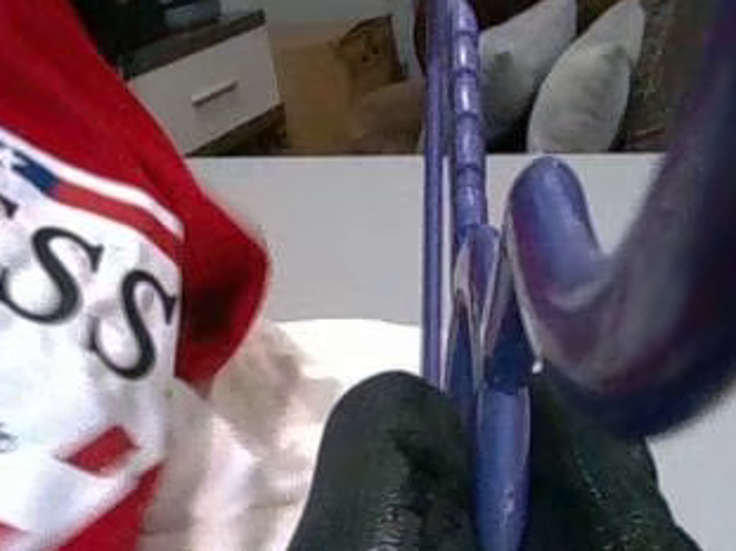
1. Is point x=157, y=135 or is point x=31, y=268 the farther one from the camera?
It would be point x=157, y=135.
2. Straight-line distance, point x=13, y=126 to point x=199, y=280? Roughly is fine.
It comes to 3 inches.
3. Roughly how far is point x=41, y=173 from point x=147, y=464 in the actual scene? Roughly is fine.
Best guess: 4 inches.
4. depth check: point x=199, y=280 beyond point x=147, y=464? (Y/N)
Y
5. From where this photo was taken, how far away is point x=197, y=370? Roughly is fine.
It's 12 inches away.
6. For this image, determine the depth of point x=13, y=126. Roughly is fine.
I'd estimate 11 inches.
